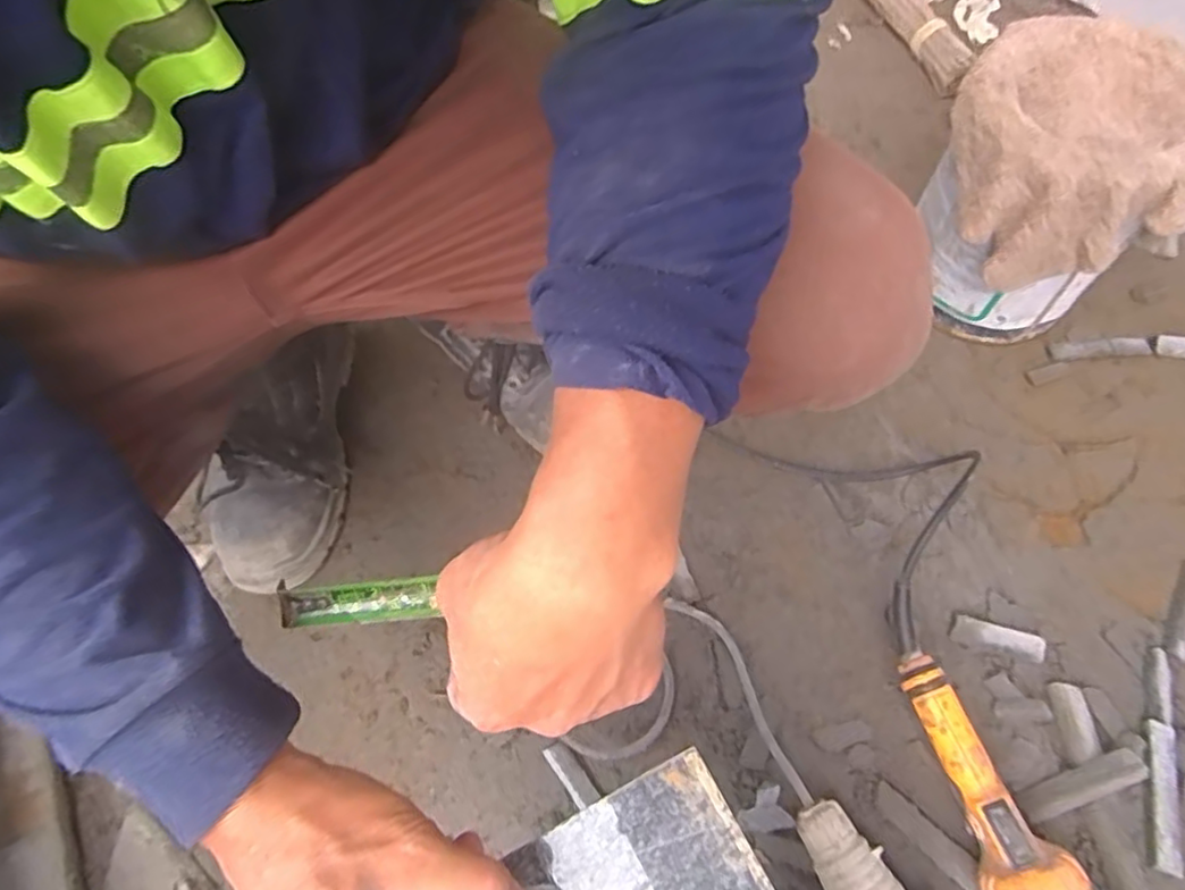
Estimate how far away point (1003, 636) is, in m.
0.54
